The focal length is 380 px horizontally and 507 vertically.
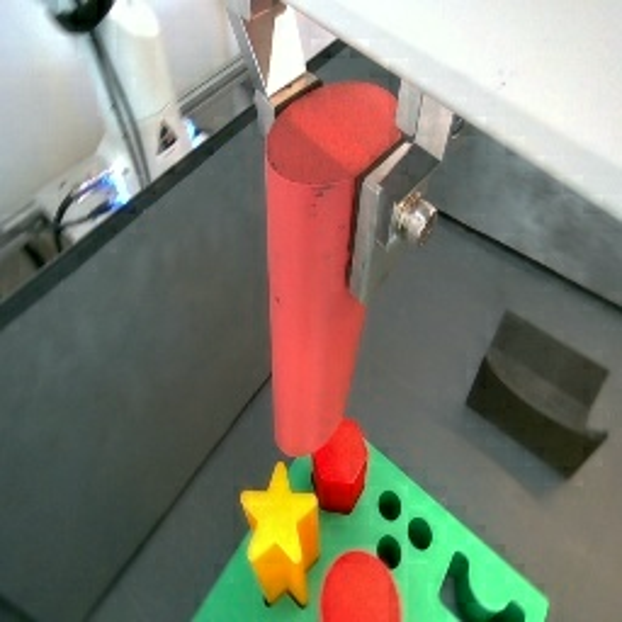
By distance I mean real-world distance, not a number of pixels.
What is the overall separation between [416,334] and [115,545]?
40.2cm

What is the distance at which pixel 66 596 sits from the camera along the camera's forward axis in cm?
35.9

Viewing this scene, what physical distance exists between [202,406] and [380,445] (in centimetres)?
20.9

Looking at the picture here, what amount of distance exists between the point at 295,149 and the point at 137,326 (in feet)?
1.09

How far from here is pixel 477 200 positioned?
601 millimetres

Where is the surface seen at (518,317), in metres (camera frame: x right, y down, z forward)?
(0.272, 0.003, 0.478)

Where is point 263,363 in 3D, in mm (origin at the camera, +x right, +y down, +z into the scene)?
(-51, 47, 486)

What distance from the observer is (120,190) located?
1.942 feet

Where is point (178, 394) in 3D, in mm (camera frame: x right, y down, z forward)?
(-141, 68, 426)

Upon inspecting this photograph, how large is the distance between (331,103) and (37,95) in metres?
0.81

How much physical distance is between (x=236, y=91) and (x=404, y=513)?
2.882ft

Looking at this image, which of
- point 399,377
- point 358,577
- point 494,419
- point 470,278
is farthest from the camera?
point 470,278

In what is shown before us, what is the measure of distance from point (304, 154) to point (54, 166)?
85.0 centimetres

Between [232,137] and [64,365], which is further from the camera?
[232,137]

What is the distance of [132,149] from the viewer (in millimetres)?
547

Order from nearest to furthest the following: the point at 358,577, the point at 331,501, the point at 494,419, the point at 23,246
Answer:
the point at 358,577 → the point at 331,501 → the point at 494,419 → the point at 23,246

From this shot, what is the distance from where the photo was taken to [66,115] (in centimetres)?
76.4

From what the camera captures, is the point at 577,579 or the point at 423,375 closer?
the point at 577,579

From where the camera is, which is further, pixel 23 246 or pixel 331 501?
pixel 23 246

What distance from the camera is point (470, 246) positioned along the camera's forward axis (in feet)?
1.96

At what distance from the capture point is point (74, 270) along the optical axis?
1.238ft

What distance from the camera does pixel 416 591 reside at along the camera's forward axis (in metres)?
0.32

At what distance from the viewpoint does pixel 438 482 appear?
417 millimetres
